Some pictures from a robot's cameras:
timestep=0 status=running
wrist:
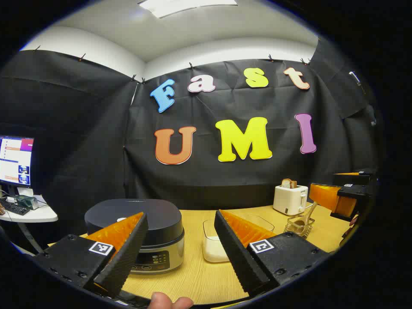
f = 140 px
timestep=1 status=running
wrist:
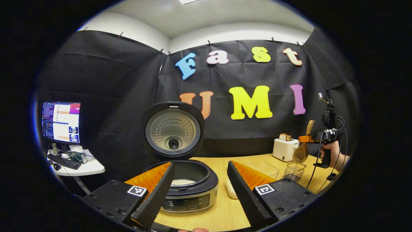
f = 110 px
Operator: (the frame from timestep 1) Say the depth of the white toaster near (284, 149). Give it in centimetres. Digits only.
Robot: 52.7
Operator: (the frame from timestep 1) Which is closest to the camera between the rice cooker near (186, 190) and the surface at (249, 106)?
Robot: rice cooker near (186, 190)
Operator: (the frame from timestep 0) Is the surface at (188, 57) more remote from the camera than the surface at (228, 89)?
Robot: yes
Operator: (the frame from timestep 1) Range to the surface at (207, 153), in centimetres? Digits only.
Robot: 82.2
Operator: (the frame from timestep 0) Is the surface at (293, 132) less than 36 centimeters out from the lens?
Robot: no
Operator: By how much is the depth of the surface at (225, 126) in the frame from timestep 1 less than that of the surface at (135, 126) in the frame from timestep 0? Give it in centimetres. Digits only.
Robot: 17.5
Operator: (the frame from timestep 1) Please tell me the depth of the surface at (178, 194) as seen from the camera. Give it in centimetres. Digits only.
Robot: 15.8
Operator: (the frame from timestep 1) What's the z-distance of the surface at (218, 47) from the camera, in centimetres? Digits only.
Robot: 87.5
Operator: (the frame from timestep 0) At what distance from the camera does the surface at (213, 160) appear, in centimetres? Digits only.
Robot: 80.1
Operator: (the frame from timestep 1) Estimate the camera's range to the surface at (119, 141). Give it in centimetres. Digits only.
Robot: 66.2
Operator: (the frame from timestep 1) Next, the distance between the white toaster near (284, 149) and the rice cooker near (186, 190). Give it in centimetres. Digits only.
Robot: 65.4
